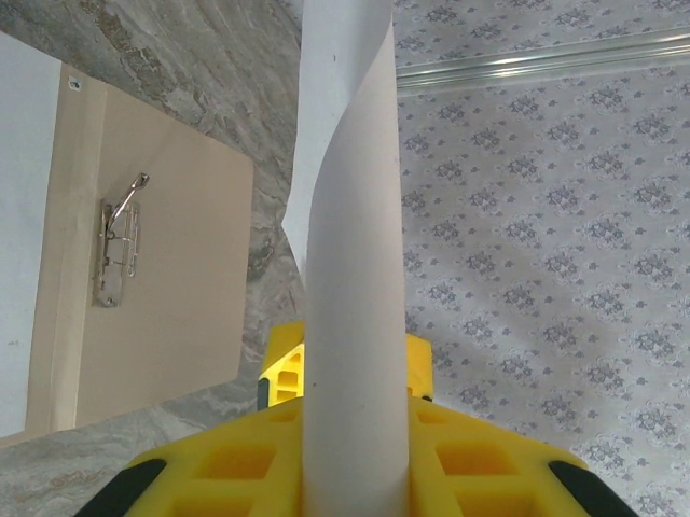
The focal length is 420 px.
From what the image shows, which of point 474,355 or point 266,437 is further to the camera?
point 474,355

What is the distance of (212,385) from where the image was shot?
534 millimetres

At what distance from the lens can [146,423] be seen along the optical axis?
1.442 ft

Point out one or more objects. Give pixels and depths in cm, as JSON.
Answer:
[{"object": "tan folder", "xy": [163, 270], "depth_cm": 45.4}]

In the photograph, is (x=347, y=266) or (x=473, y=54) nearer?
(x=347, y=266)

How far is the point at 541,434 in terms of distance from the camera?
672 mm

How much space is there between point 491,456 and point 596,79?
843mm

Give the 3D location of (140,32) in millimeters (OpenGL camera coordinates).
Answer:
(-209, 226, -418)

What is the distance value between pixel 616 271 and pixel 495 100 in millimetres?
369

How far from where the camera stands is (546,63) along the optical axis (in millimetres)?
740

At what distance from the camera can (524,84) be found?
0.768 meters

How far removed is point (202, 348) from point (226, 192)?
0.200 metres

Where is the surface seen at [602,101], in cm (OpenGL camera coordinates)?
(43.0, 26.9, -71.5)

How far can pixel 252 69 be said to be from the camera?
0.592 meters

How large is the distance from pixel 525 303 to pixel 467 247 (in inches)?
5.42

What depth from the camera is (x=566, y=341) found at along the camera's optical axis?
68.0 cm

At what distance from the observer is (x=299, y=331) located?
225 millimetres

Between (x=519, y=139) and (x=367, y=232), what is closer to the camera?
(x=367, y=232)
